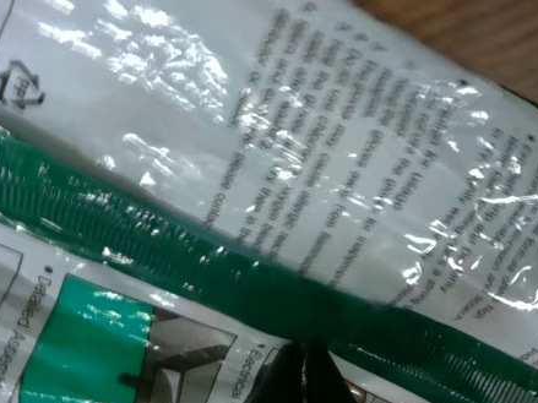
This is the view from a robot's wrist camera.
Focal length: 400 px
Operator: How far is the fingertip position from the packet at (374, 172) (centimetres)?
Robot: 4.9
